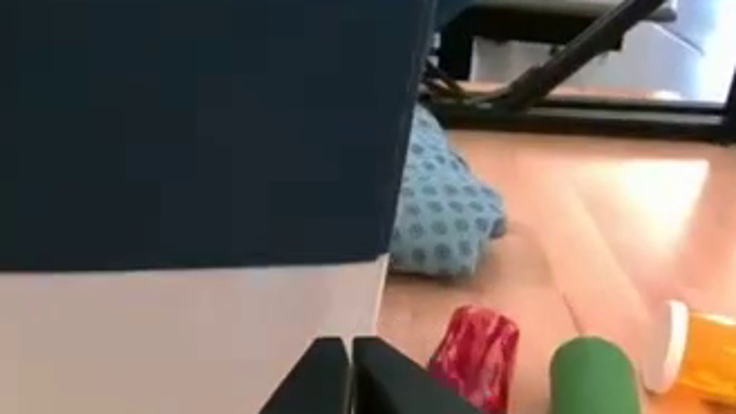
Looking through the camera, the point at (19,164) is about 14.9 centimetres away.
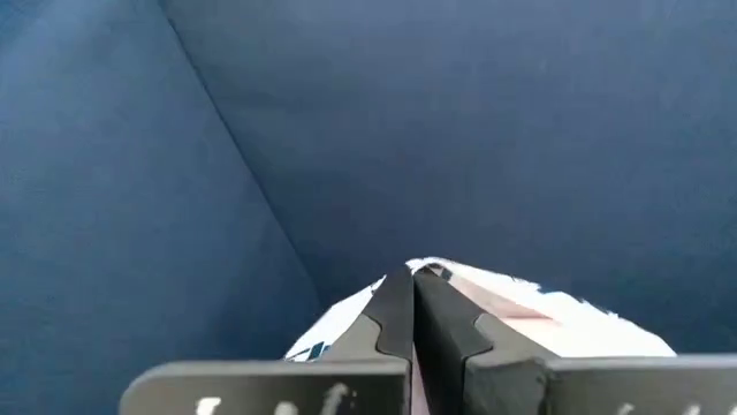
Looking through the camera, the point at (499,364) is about 4.9 centimetres away.
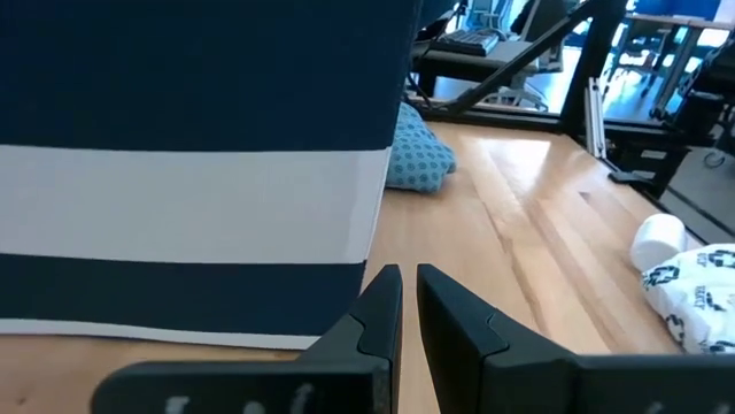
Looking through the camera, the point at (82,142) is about 14.4 centimetres away.
